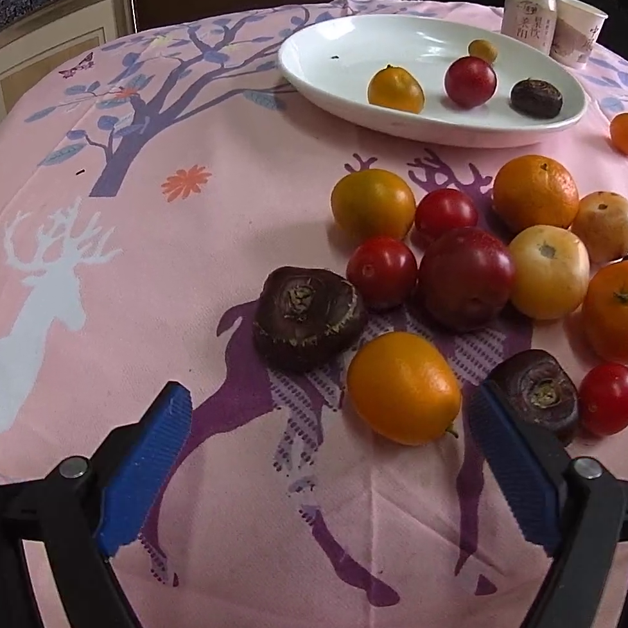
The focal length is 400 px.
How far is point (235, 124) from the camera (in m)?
0.265
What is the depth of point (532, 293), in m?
0.148
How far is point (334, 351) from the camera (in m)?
0.143
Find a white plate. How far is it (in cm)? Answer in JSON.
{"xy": [330, 61], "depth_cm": 32.3}
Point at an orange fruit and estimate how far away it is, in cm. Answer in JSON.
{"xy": [401, 386], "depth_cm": 11.9}
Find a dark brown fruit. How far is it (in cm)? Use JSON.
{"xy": [309, 316], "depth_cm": 14.4}
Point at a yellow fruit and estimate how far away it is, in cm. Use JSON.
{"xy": [373, 203], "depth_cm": 16.6}
